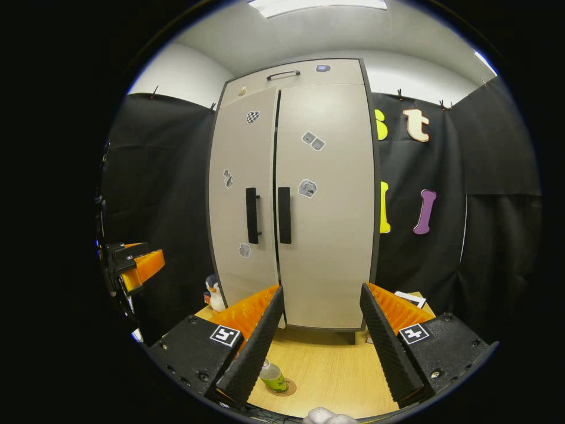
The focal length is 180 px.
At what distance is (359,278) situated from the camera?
1.291 ft

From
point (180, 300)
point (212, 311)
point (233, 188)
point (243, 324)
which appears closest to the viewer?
point (243, 324)

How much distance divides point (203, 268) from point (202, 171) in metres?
0.79

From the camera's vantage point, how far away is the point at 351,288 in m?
0.40

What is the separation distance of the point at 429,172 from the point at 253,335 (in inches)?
46.39

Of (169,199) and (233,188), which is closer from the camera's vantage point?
(233,188)

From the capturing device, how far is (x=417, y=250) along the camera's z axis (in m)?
0.80

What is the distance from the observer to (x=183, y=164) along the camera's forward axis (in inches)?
42.19

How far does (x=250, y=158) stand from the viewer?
435 mm

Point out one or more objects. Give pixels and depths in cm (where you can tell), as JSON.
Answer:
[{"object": "round coaster", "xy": [291, 388]}, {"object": "tall beige cabinet", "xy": [304, 194], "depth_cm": 40.1}, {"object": "penguin toy", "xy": [212, 292]}]

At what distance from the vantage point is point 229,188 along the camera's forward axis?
47.2 centimetres

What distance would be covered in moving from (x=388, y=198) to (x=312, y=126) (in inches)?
27.81

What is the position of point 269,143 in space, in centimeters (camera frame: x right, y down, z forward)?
(-3.9, -19.2, 40.9)

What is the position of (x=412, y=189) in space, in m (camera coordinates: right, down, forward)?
(0.722, -0.163, 0.806)

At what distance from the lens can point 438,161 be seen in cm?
73.0

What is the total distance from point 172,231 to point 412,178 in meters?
1.59

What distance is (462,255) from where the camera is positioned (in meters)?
0.66

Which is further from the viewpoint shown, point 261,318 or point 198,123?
point 198,123
